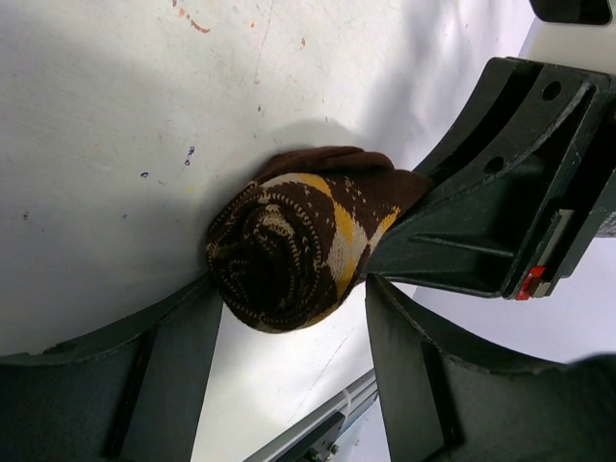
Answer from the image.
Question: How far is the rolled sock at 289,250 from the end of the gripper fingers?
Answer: Something like 4 cm.

